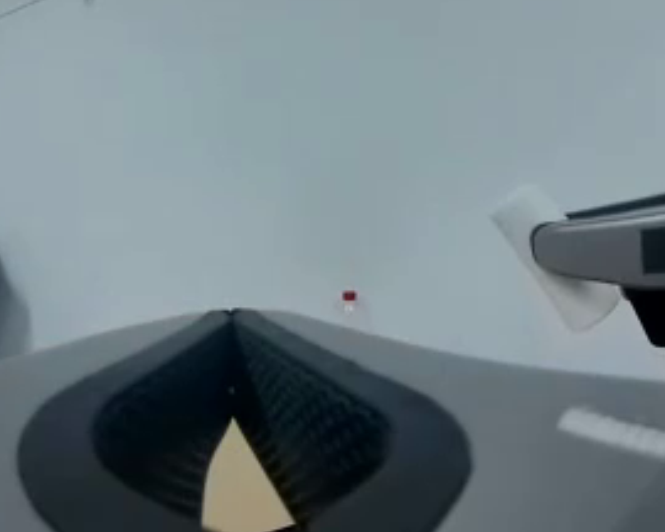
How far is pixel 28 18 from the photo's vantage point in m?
1.030

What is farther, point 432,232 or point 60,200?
point 60,200

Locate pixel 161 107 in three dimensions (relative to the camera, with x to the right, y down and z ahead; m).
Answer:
(-0.537, -0.486, 1.015)

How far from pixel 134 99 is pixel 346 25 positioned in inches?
29.20

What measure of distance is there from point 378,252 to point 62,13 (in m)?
1.547

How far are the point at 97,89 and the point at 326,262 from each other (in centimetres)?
99.5

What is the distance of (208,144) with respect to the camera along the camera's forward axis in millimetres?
1013

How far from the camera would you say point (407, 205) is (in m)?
0.982

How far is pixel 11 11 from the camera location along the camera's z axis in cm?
103.7

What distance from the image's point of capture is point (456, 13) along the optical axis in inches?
35.59

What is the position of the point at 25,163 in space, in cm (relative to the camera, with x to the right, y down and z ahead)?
(-117.6, -32.0, 109.6)

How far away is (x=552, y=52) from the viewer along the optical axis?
0.895 m

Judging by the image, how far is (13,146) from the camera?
1.097 m

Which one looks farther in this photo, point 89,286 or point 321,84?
point 89,286

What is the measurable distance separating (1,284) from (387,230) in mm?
1456

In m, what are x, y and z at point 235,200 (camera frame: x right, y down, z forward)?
(-0.272, -0.177, 1.025)

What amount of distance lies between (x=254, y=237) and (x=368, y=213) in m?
0.315

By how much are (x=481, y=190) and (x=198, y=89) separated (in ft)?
2.848

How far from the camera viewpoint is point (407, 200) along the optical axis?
3.214ft

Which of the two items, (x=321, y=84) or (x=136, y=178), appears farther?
(x=136, y=178)

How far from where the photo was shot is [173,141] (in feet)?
3.358
